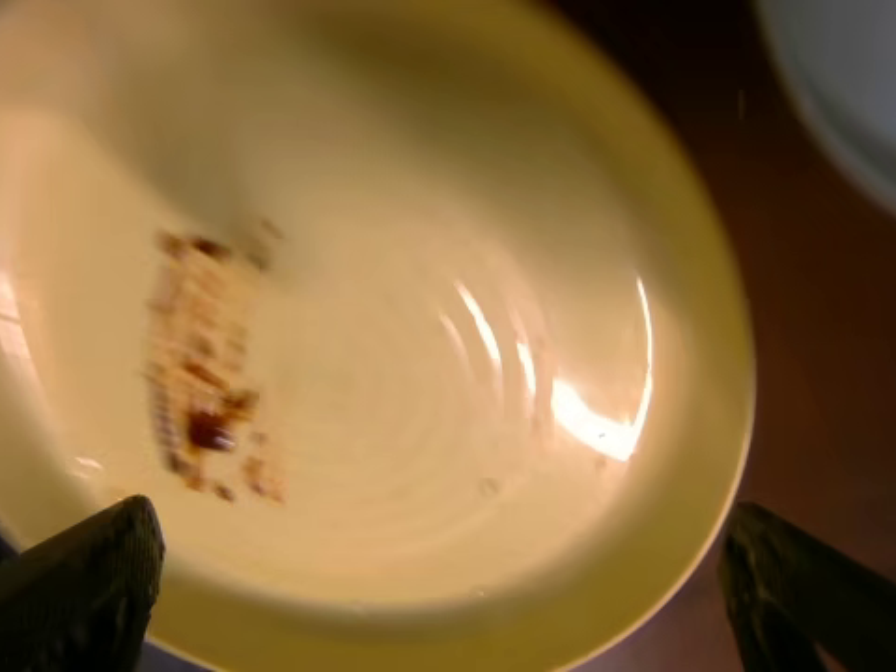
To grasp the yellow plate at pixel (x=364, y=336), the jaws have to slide left.
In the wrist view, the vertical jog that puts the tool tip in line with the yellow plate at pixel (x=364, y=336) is 1.2 centimetres up.
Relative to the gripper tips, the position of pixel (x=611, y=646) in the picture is lower.
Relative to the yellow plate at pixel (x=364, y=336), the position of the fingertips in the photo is lower.
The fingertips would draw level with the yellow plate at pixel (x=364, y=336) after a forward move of 5.6 centimetres.
